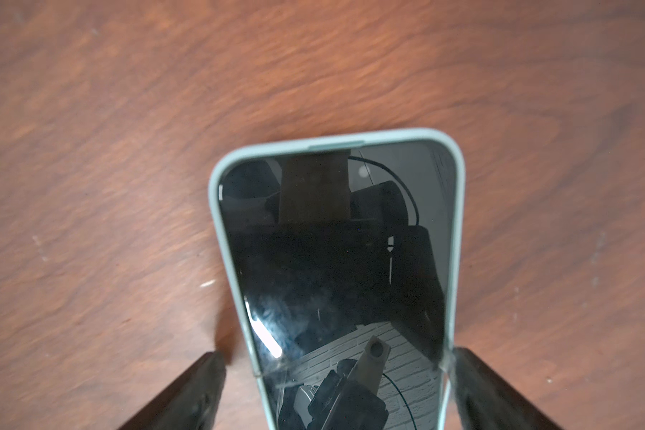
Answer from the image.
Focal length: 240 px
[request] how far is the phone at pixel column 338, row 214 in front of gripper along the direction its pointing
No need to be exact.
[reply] About 1 centimeter.
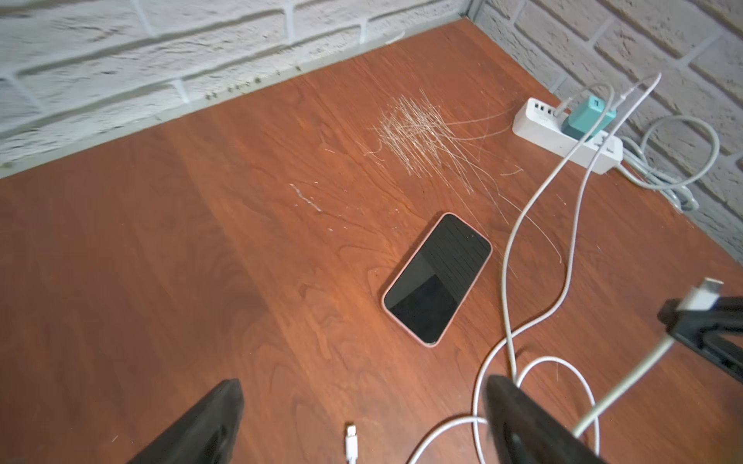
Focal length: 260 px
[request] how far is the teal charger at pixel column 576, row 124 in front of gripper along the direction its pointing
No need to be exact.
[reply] About 33 centimeters.
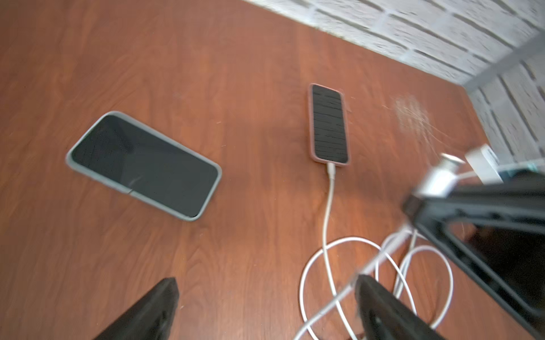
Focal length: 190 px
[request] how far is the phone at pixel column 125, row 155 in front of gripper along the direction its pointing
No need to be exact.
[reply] About 14 centimeters.
